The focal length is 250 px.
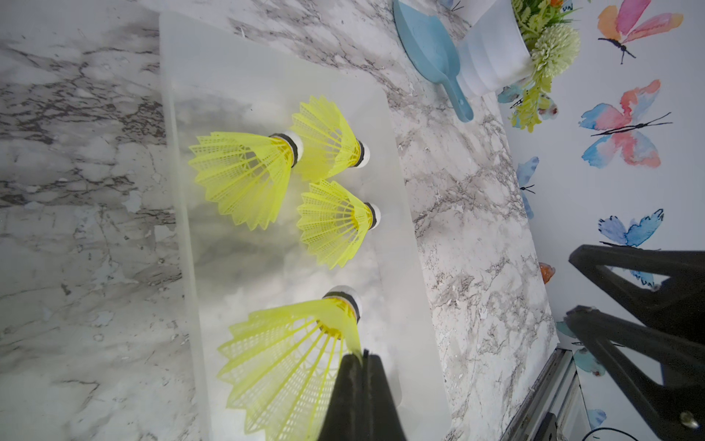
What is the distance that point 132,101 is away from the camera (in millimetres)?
161

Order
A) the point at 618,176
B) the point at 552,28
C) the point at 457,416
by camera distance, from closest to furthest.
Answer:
the point at 457,416, the point at 552,28, the point at 618,176

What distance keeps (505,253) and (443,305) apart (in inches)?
8.65

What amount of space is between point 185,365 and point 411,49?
1.413ft

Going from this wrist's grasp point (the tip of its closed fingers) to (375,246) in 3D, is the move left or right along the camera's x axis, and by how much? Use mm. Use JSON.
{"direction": "right", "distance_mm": 21}

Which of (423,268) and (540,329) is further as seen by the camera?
(540,329)

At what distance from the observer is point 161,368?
14.6cm

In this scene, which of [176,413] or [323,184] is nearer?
[176,413]

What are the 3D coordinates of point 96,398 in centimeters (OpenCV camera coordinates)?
(-13.6, 8.5, 12.9)

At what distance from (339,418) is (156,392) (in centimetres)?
14.4

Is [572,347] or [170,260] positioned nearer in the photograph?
[170,260]

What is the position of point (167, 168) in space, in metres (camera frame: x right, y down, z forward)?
(-0.126, -0.035, 0.166)

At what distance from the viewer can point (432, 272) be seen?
31.9 centimetres

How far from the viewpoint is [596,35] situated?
1.637ft

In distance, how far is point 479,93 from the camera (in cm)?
46.3

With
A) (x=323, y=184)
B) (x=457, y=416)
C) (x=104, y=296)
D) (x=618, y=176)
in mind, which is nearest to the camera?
(x=104, y=296)

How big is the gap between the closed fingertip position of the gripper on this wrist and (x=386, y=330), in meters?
0.17

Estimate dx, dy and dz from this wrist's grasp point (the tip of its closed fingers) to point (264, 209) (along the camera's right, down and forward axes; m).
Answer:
(-0.065, -0.060, 0.080)

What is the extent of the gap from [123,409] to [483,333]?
39.9cm

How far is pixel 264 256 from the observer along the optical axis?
0.19m

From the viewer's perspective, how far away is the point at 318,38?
10.67 inches

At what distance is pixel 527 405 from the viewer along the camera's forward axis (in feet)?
1.34

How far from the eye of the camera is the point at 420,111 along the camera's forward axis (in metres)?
0.37

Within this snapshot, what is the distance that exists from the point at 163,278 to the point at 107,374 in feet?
0.17

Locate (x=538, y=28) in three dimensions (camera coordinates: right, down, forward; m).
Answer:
(0.266, -0.268, 0.360)

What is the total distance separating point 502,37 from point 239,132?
41.4 centimetres

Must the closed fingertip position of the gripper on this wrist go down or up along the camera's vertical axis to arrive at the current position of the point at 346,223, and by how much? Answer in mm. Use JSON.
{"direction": "up", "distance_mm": 51}
